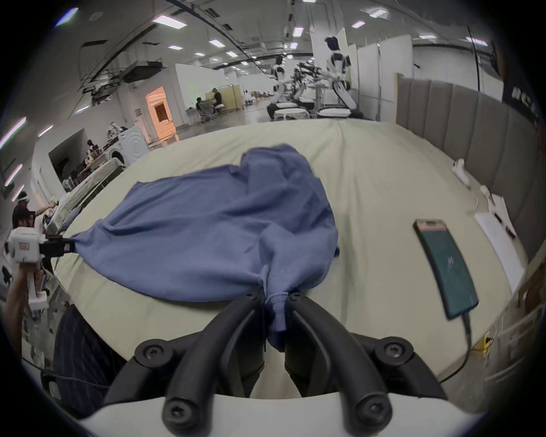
measured depth of the spot at x=146, y=126:
5.20 m
the spot at x=182, y=100 depth from viewpoint:
4.92 m
depth diff the spot at x=284, y=76 - the spot at x=383, y=268:
2.47 m
